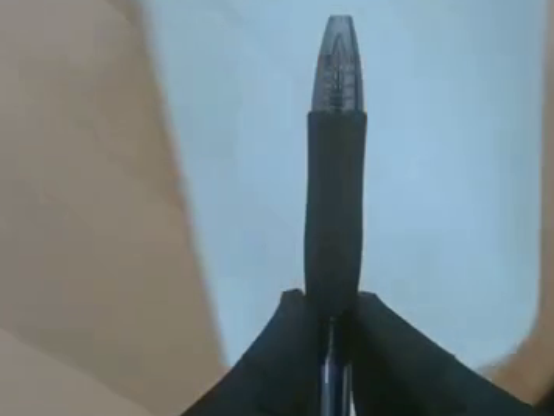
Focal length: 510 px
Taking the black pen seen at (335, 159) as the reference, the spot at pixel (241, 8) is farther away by 5.6 in.
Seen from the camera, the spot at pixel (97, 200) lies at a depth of 9.2 in.
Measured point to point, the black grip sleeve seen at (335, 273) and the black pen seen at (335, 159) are 0.8 in apart.
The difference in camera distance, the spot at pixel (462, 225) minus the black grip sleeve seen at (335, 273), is 8.1 in.
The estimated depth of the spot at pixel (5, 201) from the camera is 8.7 in.
